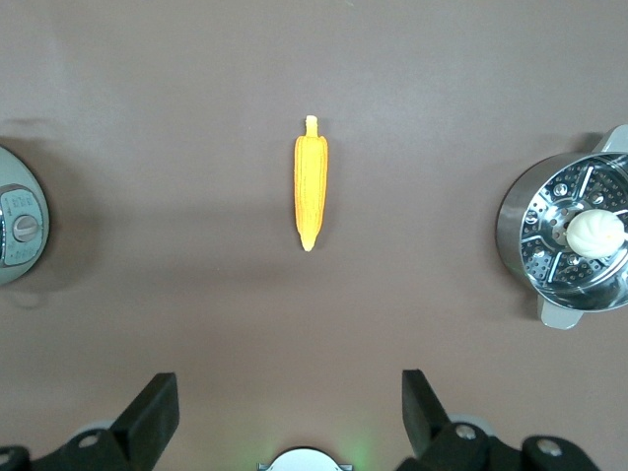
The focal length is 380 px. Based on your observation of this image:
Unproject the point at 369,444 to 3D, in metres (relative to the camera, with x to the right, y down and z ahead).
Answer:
(0.105, 0.399, 0.719)

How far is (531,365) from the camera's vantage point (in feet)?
2.202

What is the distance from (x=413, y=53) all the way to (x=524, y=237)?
343 mm

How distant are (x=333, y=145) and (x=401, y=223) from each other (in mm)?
168

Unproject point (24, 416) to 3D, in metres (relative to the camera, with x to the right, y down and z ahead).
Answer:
(-0.560, 0.350, 0.735)

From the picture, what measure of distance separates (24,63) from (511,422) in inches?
40.55

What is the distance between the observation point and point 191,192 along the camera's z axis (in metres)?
0.629

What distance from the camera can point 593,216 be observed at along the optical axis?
57.6 cm

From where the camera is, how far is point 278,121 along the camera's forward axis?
60.0 cm

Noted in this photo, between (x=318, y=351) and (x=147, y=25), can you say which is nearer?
(x=147, y=25)

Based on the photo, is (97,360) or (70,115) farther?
(97,360)

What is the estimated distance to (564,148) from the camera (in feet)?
1.935

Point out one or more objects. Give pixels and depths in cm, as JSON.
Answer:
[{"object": "corn", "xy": [312, 187], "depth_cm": 57.7}, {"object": "pot", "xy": [14, 231], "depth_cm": 54.7}]

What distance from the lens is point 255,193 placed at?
62.6 centimetres

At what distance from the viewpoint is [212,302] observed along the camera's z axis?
2.194 feet

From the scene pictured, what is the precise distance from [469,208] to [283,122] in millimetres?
329

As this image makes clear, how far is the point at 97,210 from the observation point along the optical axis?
64.2 cm
